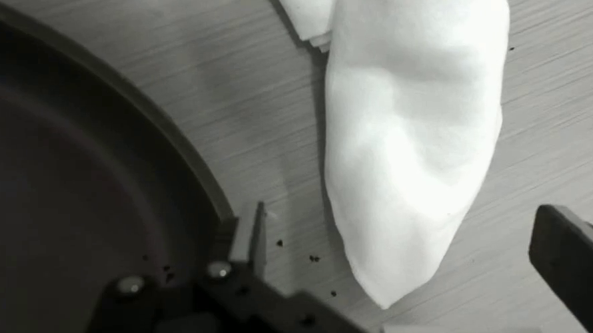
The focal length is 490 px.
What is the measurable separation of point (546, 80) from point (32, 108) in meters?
0.295

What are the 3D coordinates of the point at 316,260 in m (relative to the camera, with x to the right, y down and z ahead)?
(0.012, 0.057, 0.298)

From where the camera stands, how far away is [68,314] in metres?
0.261

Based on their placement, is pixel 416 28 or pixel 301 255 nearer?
pixel 416 28

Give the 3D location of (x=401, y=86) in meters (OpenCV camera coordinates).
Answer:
(0.051, -0.039, 0.238)

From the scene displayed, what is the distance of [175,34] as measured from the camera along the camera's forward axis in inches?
9.62

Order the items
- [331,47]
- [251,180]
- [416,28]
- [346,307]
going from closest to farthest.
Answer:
[416,28] → [331,47] → [251,180] → [346,307]

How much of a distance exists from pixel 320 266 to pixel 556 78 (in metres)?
0.194

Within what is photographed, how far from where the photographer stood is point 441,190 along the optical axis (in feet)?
0.842

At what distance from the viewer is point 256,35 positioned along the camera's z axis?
25.5cm

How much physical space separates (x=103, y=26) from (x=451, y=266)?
257 millimetres

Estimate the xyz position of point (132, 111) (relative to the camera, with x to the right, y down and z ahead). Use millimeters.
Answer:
(-65, -22, 196)

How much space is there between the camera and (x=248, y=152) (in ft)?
0.886

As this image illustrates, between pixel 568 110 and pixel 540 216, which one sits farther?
pixel 568 110

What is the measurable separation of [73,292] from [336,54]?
0.184 m

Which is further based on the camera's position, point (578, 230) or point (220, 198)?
point (220, 198)

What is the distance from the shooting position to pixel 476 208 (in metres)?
0.324

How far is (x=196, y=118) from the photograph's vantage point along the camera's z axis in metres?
0.258

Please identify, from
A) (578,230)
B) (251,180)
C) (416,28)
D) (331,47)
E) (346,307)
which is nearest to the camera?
(578,230)

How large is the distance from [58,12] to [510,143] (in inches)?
10.67

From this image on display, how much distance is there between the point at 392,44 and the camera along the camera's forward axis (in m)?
0.226

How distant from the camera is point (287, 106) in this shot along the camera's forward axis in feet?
0.883
